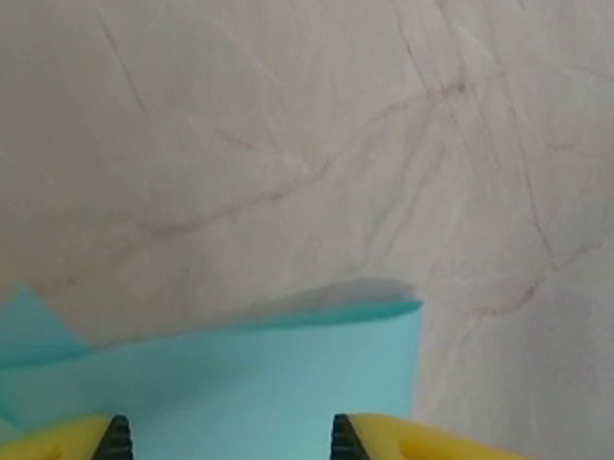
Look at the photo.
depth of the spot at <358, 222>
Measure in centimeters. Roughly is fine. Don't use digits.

twelve centimetres

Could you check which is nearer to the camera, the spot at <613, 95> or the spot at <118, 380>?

the spot at <118, 380>

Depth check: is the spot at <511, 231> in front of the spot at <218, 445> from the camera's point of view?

no

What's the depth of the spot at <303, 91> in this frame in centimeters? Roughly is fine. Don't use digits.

eleven centimetres

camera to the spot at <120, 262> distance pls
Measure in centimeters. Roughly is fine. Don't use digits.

nine centimetres

